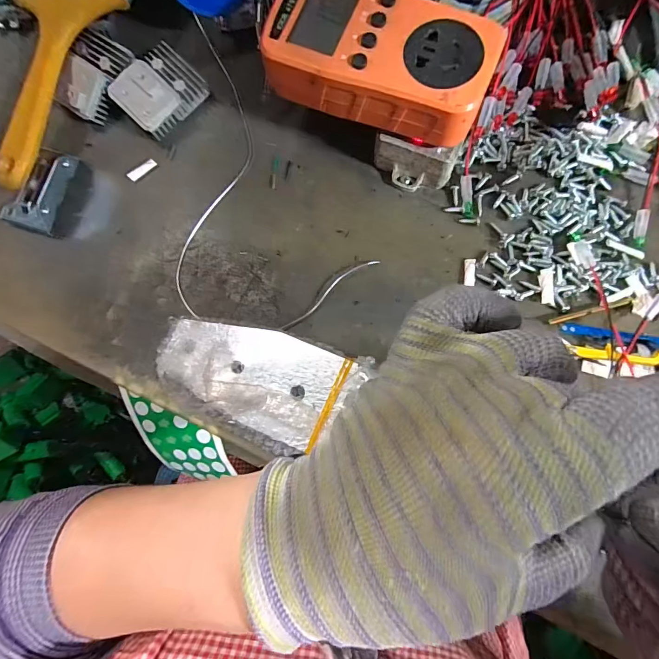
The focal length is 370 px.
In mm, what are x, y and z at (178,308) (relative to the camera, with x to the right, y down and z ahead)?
(-104, -14, 258)

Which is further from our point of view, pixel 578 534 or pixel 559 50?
pixel 559 50

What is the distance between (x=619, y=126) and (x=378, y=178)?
169 millimetres

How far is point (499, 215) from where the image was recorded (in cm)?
25.6

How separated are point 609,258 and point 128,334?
1.069 feet

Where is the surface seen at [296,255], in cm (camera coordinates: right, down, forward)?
(-2.3, -5.1, 25.9)

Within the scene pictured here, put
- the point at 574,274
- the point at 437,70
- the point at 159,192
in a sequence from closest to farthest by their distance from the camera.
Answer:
1. the point at 437,70
2. the point at 574,274
3. the point at 159,192

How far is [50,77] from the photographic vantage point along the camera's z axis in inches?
10.35

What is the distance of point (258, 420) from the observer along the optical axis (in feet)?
0.70

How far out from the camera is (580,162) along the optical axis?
257mm

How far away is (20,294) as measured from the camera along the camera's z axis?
0.858 ft

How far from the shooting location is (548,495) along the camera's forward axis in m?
0.09

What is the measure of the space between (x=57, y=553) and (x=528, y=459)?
18.1cm

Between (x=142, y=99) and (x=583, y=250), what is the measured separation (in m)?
0.31

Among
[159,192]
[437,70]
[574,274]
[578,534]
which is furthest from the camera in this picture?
[159,192]

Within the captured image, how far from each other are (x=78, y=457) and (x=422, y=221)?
864 mm

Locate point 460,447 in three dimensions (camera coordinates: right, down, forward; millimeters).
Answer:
(33, 30, 93)

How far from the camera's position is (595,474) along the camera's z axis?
0.09m

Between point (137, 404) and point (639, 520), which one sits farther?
point (137, 404)

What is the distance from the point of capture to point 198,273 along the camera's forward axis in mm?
262

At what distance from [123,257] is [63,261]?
3.9 centimetres

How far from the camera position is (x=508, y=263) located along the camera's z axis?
0.819 feet
